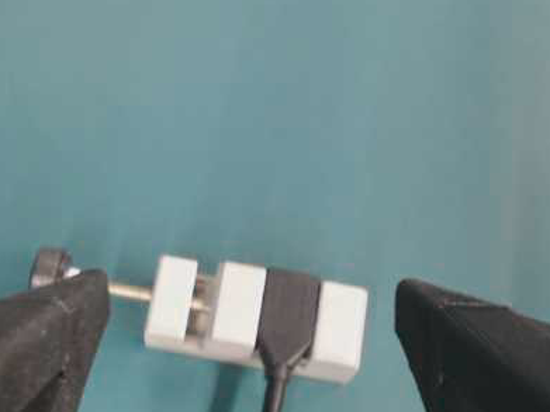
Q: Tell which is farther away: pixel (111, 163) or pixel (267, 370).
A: Pixel (111, 163)
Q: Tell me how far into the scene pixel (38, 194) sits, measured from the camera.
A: 11.9 inches
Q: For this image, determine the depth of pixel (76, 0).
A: 13.2 inches
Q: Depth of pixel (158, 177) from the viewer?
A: 12.2 inches
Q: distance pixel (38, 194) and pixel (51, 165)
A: 0.5 inches
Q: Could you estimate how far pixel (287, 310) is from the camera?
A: 10.8 inches
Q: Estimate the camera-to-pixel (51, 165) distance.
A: 12.1 inches
